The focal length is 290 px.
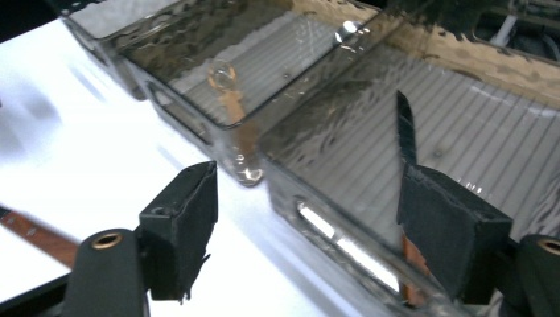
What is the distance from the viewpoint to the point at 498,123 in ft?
0.836

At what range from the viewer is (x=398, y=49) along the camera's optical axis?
27.4 cm

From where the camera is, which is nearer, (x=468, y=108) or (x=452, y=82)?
(x=468, y=108)

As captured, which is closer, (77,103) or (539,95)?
(539,95)

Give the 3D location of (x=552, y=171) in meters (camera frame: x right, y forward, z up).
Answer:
(0.212, 0.222, -0.010)

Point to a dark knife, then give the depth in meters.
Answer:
(404,130), 0.259 meters

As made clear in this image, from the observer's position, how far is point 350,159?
0.247 meters

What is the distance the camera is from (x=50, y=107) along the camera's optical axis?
1.102ft

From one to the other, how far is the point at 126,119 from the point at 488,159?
1.140 ft

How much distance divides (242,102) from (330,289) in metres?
0.199

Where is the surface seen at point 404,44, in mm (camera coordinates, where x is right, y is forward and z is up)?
(123, 280, 112)

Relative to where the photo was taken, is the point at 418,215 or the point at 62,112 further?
the point at 62,112

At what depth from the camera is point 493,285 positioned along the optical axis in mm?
67

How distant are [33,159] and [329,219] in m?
0.309

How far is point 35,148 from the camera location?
298mm

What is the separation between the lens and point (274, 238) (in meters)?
0.212

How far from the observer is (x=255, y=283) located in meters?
0.195

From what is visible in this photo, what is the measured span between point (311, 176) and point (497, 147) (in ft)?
0.522
